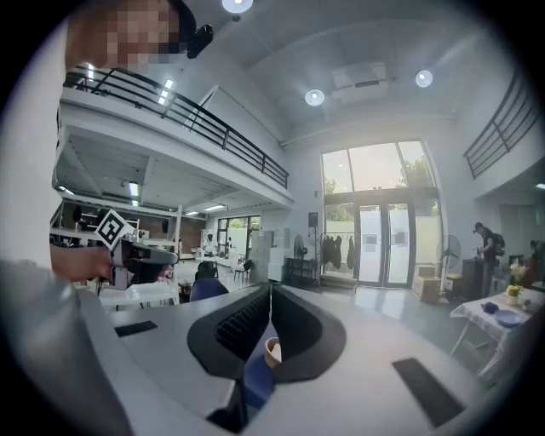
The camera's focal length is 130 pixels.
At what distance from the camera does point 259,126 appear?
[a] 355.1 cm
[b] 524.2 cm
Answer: [a] 355.1 cm
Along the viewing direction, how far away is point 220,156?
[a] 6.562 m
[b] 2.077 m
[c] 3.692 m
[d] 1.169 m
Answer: [b] 2.077 m
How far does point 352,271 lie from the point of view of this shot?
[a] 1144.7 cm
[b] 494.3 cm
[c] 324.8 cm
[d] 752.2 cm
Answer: [c] 324.8 cm
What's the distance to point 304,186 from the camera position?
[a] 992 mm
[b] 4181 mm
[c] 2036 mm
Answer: [b] 4181 mm
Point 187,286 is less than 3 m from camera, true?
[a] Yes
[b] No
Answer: [a] Yes
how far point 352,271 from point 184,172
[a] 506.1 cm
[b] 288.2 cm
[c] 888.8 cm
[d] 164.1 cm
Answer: [a] 506.1 cm
